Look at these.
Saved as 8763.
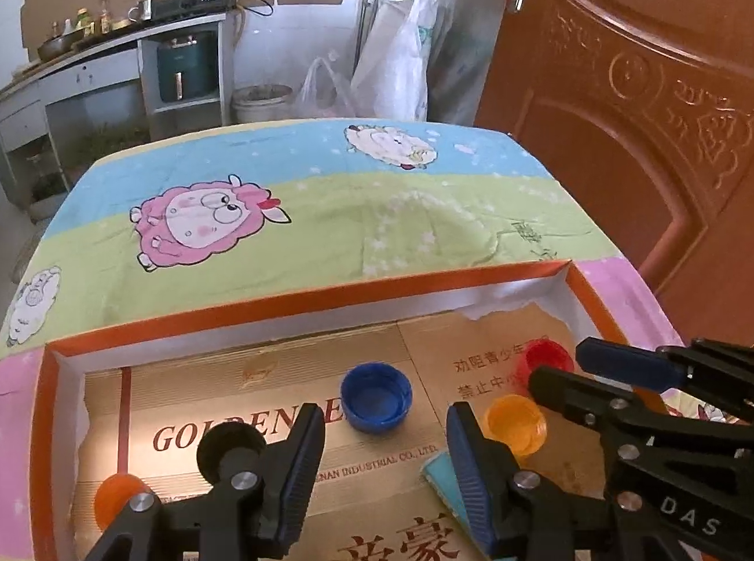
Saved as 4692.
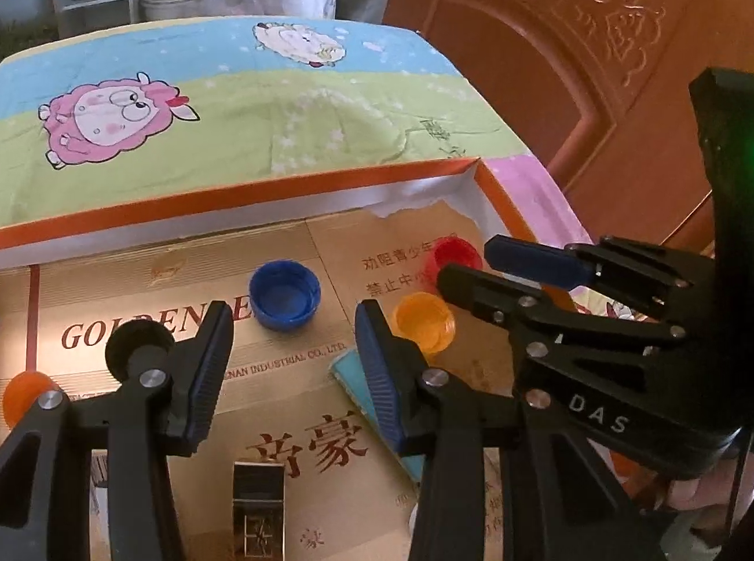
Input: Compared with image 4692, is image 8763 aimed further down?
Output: No
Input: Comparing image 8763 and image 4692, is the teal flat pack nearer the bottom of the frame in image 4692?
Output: No
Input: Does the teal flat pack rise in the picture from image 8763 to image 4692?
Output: Yes
